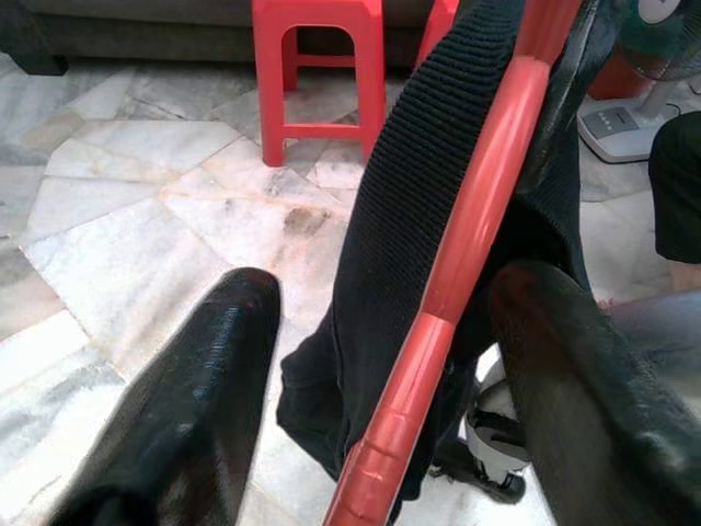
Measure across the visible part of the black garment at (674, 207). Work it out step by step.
Real span ≈ 25.4 cm
Opposite edges: (674, 118), (674, 260)
Span in the image = 260 - 118 = 142 px
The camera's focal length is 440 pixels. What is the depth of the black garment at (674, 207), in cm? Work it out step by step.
Depth = focal length × real span / span in the image = 440 × 25.4 / 142 = 78.7 cm
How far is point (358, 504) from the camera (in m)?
0.087
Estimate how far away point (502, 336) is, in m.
0.097
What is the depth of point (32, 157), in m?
1.186
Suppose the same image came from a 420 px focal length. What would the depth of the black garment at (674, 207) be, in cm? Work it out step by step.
Depth = focal length × real span / span in the image = 420 × 25.4 / 142 = 75.1 cm
